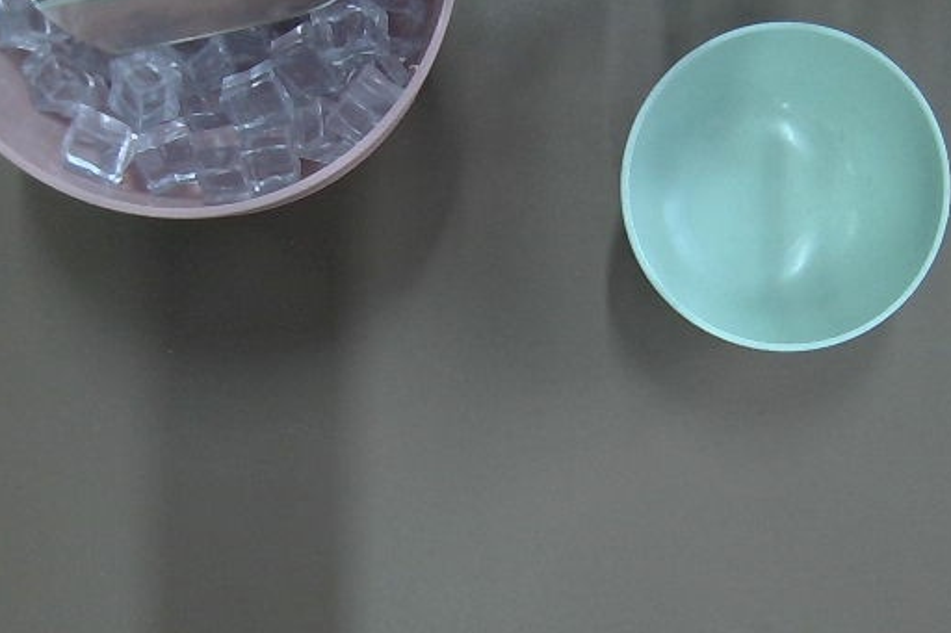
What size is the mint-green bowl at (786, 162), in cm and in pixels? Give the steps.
Actual size ≈ 13.5 cm
Edges: (623, 186), (950, 186)
Size in pixels = 950 - 623 = 327 px
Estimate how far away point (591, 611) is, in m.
0.405
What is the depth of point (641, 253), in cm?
35.2
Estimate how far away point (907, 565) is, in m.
0.409
